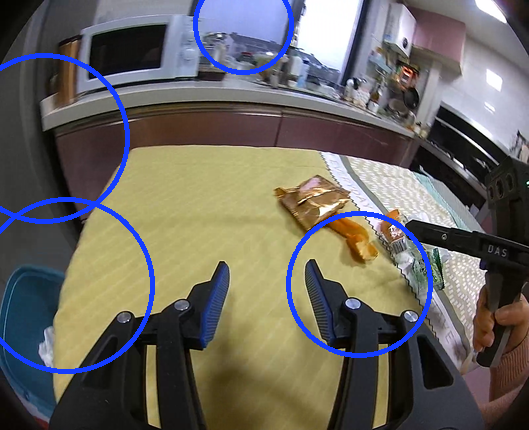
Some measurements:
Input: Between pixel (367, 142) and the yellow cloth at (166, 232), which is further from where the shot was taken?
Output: pixel (367, 142)
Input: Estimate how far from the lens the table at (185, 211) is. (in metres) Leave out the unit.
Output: 0.210
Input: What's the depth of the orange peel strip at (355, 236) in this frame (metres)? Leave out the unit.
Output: 0.214
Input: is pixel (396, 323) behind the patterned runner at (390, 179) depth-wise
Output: No.
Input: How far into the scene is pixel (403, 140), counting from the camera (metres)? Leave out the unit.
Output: 1.298
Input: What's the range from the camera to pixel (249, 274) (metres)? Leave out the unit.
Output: 0.171
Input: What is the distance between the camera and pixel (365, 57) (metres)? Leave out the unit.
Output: 1.288
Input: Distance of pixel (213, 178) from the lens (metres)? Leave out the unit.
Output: 0.269
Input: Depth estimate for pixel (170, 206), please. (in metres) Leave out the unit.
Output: 0.211
